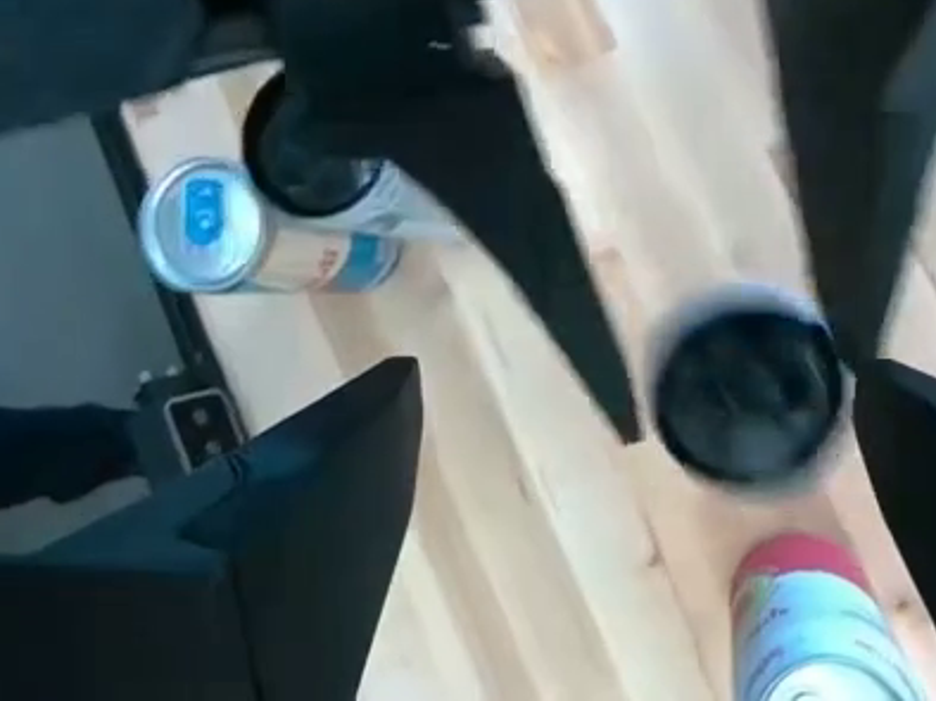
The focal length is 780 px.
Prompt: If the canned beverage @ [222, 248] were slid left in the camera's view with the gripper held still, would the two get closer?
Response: no

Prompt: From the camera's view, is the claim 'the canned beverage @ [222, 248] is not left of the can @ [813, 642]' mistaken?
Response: yes

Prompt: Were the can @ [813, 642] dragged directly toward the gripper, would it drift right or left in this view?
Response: left

